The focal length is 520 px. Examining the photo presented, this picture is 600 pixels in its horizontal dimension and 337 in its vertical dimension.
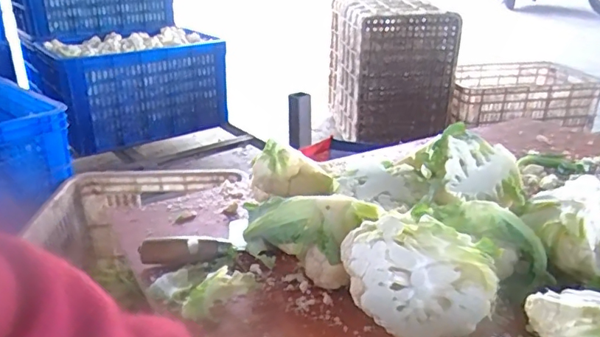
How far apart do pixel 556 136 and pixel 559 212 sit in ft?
1.75

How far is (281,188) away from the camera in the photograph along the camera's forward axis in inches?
23.85

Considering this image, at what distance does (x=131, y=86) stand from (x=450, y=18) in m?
0.99

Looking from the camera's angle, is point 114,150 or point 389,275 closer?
point 389,275

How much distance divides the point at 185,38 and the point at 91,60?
1.091 ft

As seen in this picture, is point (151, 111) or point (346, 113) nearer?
point (151, 111)

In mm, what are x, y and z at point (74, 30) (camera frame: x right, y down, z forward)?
(-716, -437, 1641)

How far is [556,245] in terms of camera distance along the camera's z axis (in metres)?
0.50

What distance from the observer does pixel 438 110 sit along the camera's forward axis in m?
1.85

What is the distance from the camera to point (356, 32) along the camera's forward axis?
162.1cm

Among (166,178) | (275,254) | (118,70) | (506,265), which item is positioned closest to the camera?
(506,265)

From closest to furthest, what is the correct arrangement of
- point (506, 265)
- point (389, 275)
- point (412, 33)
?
point (389, 275), point (506, 265), point (412, 33)

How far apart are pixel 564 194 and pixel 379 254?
22.4cm

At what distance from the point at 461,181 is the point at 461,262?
174 mm

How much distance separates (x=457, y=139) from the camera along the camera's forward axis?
605 mm

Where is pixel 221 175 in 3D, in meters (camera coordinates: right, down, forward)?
(-0.149, 0.014, 0.981)

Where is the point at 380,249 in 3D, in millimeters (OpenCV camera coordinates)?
(70, 70, 449)

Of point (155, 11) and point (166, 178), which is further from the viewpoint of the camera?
point (155, 11)

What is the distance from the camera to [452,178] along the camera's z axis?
0.59m

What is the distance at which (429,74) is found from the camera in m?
1.64

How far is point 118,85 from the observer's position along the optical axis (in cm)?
141.2

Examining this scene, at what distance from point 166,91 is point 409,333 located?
1.25m

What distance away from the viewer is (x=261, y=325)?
0.48 m
